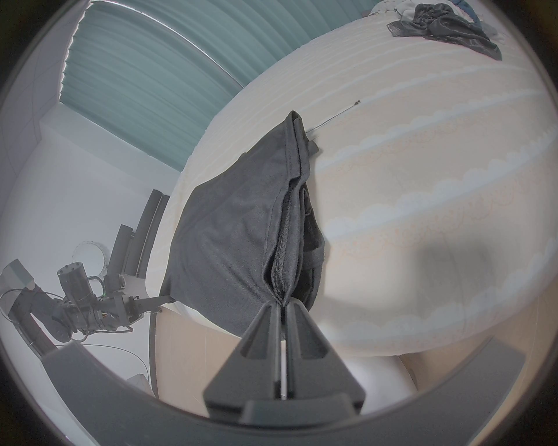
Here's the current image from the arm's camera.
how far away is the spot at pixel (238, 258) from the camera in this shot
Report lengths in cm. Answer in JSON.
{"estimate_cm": 15}
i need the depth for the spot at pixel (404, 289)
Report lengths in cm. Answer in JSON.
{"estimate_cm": 7}
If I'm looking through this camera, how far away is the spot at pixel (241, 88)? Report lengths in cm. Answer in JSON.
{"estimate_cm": 118}
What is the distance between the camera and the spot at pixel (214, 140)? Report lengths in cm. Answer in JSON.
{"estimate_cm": 55}
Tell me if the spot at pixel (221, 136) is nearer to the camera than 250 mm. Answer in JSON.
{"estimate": false}
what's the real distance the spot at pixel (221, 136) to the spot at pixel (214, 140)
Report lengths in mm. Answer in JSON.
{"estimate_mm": 55}
